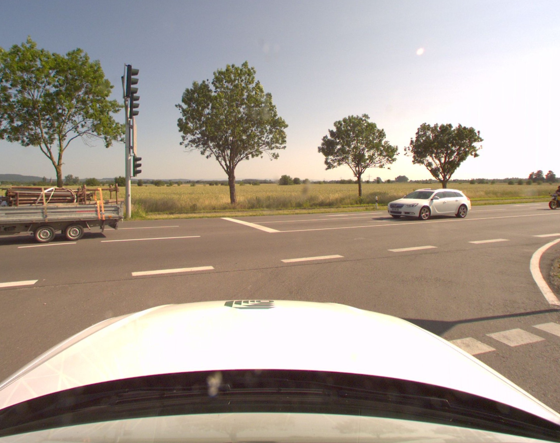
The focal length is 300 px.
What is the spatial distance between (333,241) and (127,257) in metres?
5.51

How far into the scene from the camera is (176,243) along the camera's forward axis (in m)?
8.46

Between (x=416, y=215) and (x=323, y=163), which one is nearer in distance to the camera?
(x=416, y=215)

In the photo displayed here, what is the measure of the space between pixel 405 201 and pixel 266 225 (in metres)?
7.48

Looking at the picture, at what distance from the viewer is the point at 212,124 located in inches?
933

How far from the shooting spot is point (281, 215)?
18.9 metres

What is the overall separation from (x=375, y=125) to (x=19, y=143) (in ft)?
110

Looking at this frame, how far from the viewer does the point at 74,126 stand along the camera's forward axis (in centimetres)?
2009

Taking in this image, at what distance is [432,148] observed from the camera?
3922 cm

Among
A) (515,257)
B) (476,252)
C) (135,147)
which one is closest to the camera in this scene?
(515,257)

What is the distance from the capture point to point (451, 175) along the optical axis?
135ft

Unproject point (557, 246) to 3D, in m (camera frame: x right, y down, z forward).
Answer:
(7.19, 0.55, 9.01)

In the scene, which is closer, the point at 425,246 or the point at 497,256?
the point at 497,256

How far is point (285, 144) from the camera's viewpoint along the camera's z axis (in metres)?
26.4

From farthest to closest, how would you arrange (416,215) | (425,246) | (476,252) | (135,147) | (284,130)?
(284,130) > (135,147) > (416,215) > (425,246) > (476,252)

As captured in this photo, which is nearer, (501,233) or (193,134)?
(501,233)

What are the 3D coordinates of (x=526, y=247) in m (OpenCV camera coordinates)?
(6.25, 0.59, 8.74)

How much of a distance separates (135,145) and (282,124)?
14608mm

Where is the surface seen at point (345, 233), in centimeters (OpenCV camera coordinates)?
(218, 36, 1083)

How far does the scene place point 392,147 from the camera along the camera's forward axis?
32762 mm

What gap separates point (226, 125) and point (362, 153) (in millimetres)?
16413

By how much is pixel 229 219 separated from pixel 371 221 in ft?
22.9

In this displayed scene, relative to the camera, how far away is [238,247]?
26.1 ft
